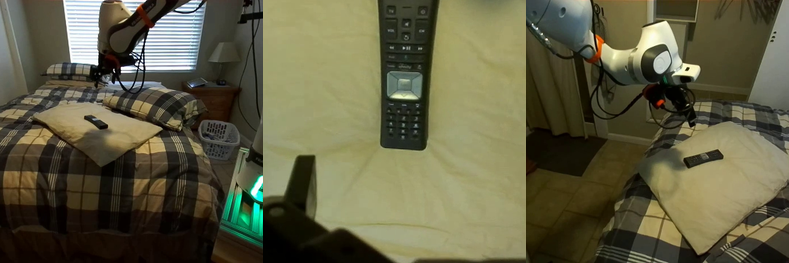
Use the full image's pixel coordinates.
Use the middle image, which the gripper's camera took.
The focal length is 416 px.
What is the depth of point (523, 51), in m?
0.375
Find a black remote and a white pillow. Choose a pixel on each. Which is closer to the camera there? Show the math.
Black remote: pixel (404, 61), depth ≈ 36.5 cm
White pillow: pixel (332, 78), depth ≈ 41.5 cm
Comparison: 36.5 < 41.5
Answer: black remote
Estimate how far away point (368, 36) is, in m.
0.379
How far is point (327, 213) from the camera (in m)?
0.553
